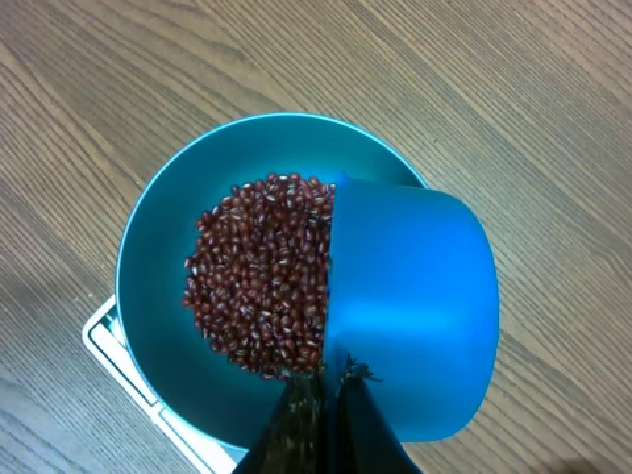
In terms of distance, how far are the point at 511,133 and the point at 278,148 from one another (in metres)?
0.18

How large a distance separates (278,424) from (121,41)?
0.34 metres

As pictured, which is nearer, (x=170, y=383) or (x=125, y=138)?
(x=170, y=383)

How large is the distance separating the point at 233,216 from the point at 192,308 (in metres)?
0.06

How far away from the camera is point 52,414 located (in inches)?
12.31

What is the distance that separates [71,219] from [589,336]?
0.39 m

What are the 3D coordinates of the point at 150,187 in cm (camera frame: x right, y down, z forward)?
(-8.1, -2.4, 21.4)

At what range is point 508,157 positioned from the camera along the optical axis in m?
0.31

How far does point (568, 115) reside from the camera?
311mm

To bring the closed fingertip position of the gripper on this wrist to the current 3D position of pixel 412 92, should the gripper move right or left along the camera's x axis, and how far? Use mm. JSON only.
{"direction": "right", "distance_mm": 68}

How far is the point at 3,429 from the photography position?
313 mm

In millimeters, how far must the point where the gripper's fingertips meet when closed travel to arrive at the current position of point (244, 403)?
162

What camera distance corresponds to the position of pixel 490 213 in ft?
1.01

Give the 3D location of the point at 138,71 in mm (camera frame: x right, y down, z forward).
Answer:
(-132, -124, 324)

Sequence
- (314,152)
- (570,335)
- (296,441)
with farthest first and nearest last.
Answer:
1. (570,335)
2. (314,152)
3. (296,441)

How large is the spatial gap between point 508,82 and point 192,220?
0.25 m

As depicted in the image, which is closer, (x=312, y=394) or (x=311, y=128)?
(x=312, y=394)

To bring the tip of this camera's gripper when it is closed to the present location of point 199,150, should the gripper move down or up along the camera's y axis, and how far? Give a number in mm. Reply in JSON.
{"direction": "up", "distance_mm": 78}

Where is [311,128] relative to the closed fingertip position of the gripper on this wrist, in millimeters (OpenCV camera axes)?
(-7, -91, 127)

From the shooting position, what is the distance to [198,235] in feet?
0.88

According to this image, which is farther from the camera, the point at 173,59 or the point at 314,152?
the point at 173,59

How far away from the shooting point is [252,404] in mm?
241

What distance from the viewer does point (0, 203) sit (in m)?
0.32

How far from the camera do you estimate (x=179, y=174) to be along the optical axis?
22.5cm

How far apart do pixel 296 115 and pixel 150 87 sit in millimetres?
167

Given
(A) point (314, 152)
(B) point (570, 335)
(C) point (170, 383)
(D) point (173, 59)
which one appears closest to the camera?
(C) point (170, 383)

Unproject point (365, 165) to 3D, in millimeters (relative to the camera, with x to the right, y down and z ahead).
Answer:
(28, -40, 237)
